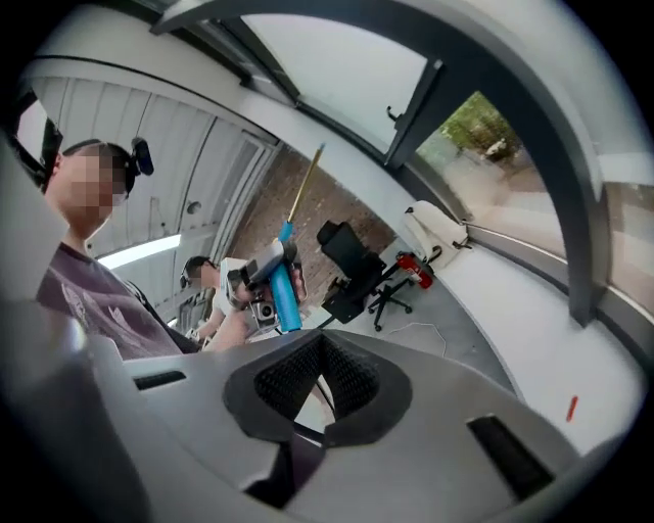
Input: camera to point <361, 148> distance pls
Answer in m.
Output: Around 0.85 m.
Input: How much distance separates the camera from point <249, 182> (m)?
Output: Around 1.85 m.
Input: Does point <311, 301> lie farther from the camera than point <433, 226>? Reply YES or NO.
Output: YES.
Input: Is point <348, 228> farther from the camera than point <207, 220>, or is it the other way around?
Output: Point <207, 220>.
Input: Give the depth of point <253, 206> relative to the camera. Answer in m.
Output: Around 2.23 m.
